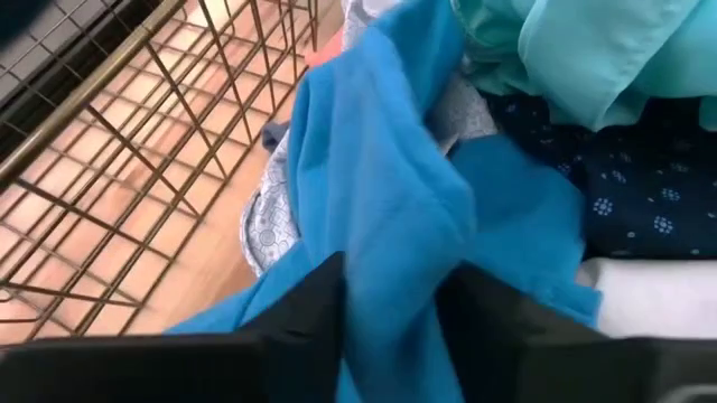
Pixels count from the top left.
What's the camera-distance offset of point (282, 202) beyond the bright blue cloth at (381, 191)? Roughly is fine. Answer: 9 centimeters
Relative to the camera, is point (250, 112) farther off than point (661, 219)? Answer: Yes
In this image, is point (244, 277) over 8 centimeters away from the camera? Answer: Yes
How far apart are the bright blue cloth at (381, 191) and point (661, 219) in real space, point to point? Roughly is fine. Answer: 9 centimeters
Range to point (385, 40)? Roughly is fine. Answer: 11 centimeters
